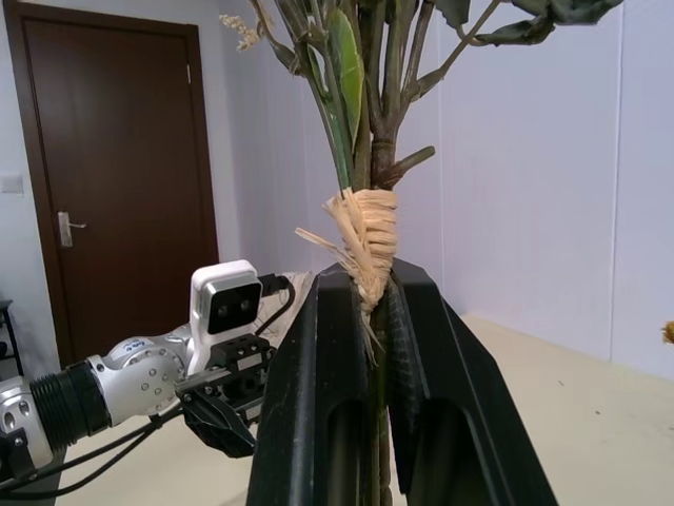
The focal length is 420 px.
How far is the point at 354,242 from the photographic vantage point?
8.5 cm

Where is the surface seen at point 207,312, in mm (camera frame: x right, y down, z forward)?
(-89, 45, 304)

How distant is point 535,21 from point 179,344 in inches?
13.63

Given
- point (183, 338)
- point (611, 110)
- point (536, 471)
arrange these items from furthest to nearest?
point (611, 110) > point (183, 338) > point (536, 471)

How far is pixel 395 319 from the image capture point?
2.95 inches

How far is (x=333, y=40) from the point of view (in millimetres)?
90

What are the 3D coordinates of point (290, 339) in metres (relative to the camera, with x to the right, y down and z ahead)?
(-0.007, 0.015, 0.071)

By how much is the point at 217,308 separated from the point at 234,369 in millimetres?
46

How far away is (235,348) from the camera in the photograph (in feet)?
1.031

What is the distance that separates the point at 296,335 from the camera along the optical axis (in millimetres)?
70

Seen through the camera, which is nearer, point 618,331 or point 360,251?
point 360,251

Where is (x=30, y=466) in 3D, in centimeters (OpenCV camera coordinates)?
(-20.4, 14.7, 28.1)

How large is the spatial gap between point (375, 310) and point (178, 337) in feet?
1.071

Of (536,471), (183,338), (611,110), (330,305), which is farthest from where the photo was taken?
(611,110)

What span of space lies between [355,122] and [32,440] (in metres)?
0.320

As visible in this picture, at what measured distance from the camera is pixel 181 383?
288mm

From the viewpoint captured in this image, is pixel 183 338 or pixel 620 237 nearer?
pixel 183 338

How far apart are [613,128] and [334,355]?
31.69 inches

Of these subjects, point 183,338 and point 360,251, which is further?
point 183,338

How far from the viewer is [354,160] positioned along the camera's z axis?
91 mm

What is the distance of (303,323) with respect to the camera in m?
0.072

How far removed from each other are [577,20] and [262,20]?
79 mm

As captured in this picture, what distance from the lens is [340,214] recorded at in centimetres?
8.7
